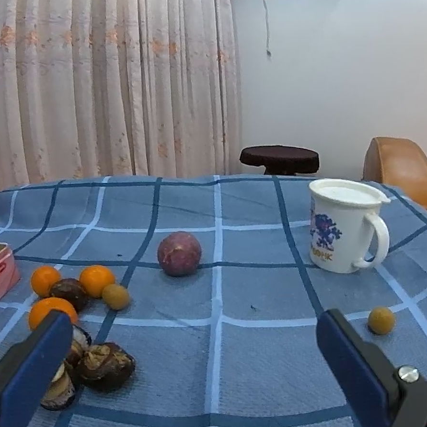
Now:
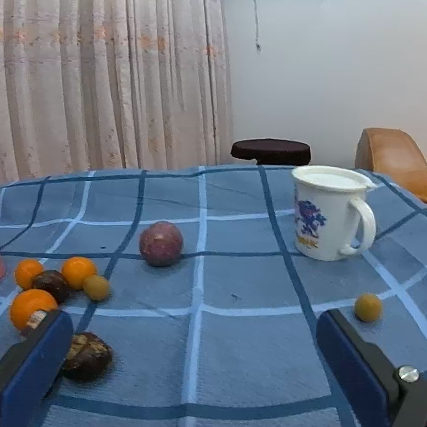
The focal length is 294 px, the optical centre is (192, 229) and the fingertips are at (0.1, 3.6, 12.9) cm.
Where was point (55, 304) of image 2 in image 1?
[74, 312]
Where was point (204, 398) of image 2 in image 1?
[227, 408]
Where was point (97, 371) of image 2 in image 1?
[120, 381]
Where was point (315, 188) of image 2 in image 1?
[332, 202]
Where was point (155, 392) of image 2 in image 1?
[178, 402]
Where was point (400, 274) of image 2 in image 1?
[411, 288]
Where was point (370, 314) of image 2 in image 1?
[383, 327]
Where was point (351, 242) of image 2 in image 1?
[364, 255]
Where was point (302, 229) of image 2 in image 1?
[318, 241]
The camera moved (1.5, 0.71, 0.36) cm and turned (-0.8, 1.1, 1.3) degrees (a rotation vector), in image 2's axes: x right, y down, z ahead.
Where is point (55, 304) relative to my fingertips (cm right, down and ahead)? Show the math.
In image 1: (74, 312)
Lens distortion: too large to triangulate
Depth by eye ≈ 24.3 cm
Right of the camera ≈ -12.6 cm
Down from the camera ≈ 6.9 cm
From the fingertips = (right, down, depth) - fingertips = (-12.6, 6.9, 24.3) - (0.1, 3.6, 12.9) = (-12.7, 3.3, 11.4) cm
Between the fingers? no
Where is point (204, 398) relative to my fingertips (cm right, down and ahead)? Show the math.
In image 1: (227, 408)
Lens distortion: too large to triangulate
Depth by eye ≈ 17.1 cm
Right of the camera ≈ 0.8 cm
Down from the camera ≈ 11.2 cm
From the fingertips = (right, down, depth) - fingertips = (0.8, 11.2, 17.1) - (0.1, 3.6, 12.9) = (0.7, 7.6, 4.2) cm
Between the fingers? no
